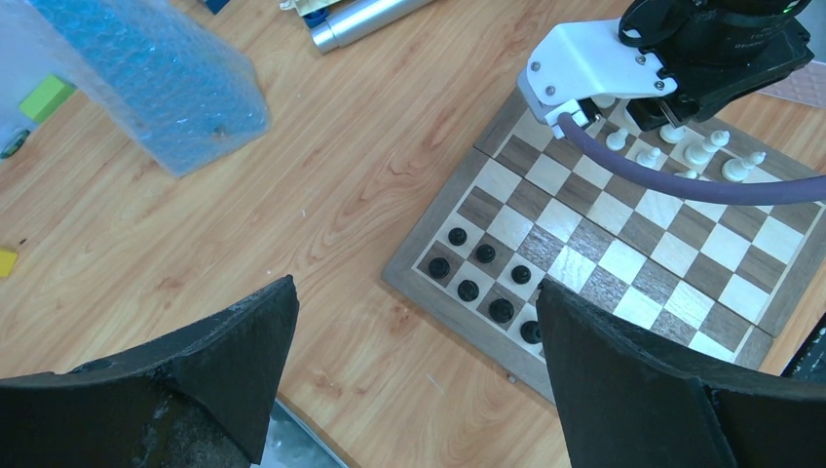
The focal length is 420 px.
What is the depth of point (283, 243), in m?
0.403
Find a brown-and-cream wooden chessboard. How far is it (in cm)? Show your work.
Pixel: (697, 268)
Edge pixels: (429, 207), (776, 336)
Size in pixels = √((776 - 429)² + (336 - 207)²) = 370 px
Physical size ≈ 29.6 cm
Distance = focal length · physical size / size in pixels = 420 · 29.6 / 370 = 33.6 cm
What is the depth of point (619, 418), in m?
0.088
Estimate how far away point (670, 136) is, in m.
0.364
